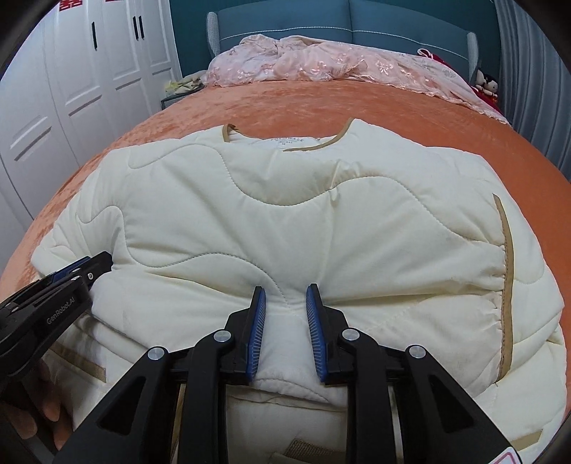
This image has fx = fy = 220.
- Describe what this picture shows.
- A black gripper is held over a puffy cream garment with tan trim, which lies on a bed with an orange cover and a blue headboard.
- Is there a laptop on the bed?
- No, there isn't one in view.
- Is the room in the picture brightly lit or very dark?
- Brightly lit
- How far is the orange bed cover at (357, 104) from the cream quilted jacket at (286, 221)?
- 47.9 centimetres
